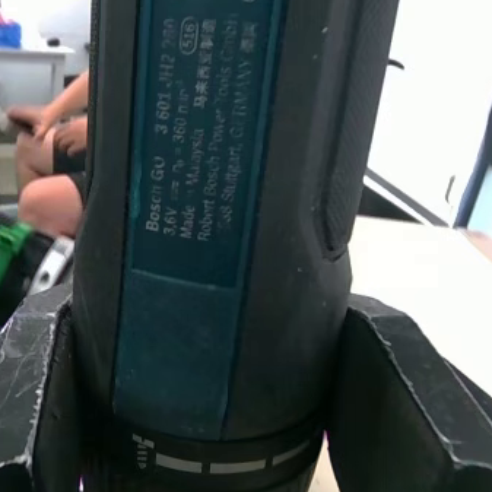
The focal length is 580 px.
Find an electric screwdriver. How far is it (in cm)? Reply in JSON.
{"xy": [247, 3], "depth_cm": 5.8}
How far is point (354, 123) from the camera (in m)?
0.064
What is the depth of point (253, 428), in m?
0.074
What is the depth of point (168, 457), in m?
0.076
